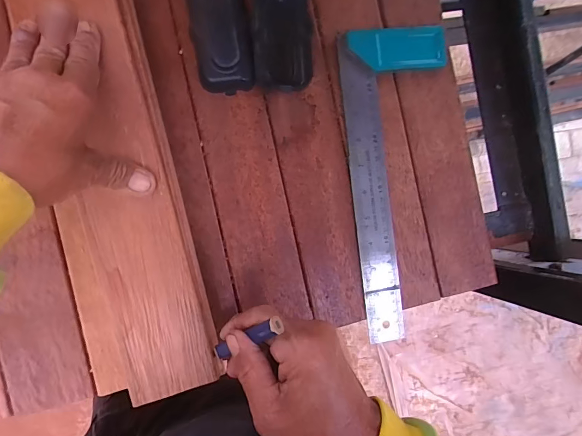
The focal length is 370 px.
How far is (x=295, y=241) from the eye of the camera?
1.160 ft

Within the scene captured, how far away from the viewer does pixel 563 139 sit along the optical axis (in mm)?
1293

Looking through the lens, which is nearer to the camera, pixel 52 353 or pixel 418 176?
pixel 52 353

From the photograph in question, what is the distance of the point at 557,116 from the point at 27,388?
5.254ft

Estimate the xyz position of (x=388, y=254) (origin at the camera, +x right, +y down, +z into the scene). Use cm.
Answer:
(9.6, 3.6, 36.4)

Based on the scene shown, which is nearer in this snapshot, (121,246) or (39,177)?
(39,177)

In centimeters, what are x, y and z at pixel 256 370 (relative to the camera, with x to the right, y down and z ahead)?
(-2.2, 9.6, 23.3)

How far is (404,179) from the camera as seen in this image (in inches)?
14.59

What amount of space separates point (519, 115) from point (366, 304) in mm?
255

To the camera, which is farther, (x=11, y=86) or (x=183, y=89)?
(x=183, y=89)

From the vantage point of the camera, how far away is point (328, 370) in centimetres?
22.4

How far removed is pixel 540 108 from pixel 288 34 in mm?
259

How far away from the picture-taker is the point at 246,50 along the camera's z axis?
1.063 ft

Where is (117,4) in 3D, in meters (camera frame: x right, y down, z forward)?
(-0.130, -0.161, 0.279)

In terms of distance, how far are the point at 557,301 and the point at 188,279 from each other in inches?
14.09

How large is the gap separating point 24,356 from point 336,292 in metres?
0.277

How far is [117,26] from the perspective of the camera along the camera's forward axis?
0.274 m

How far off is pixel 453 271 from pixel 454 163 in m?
0.109

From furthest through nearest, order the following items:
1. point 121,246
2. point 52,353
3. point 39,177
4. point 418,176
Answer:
point 418,176 → point 52,353 → point 121,246 → point 39,177

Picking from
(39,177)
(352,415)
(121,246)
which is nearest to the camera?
(39,177)

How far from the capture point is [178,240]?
28.2cm

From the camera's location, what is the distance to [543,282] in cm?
39.2

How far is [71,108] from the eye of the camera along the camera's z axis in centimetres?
20.8
